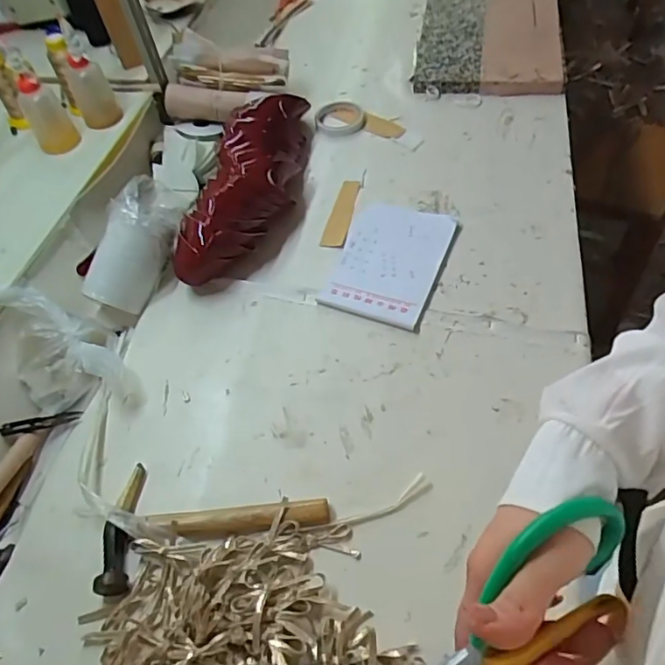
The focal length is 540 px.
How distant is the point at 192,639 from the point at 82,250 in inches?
24.37

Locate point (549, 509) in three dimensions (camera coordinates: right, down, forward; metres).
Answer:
(0.111, 0.091, 0.278)

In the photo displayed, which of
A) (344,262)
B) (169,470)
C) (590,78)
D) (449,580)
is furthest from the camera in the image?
(590,78)

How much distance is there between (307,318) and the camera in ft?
2.492

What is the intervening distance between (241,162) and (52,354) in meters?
0.389

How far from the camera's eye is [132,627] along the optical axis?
0.533 m

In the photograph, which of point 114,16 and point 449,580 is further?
point 114,16

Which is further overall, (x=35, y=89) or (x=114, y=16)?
(x=114, y=16)

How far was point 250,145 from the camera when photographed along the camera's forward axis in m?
0.860

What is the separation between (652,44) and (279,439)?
2534 millimetres

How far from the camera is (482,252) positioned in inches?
31.46

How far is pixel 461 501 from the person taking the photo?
0.595 m

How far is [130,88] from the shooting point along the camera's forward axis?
1.080 metres

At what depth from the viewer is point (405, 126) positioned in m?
1.018

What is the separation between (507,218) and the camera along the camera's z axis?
843mm

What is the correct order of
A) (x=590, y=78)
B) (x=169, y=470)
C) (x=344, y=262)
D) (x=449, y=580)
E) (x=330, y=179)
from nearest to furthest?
(x=449, y=580), (x=169, y=470), (x=344, y=262), (x=330, y=179), (x=590, y=78)

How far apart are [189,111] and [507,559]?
40.96 inches

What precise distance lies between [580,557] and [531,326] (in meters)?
0.484

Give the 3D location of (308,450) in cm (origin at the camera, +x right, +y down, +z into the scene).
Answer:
(-2.9, 14.0, 64.7)

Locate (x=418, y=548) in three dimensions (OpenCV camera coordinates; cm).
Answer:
(9.0, 22.6, 57.1)

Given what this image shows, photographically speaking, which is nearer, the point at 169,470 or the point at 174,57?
the point at 169,470

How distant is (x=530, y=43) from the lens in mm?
1077

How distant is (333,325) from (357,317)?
1.37 inches
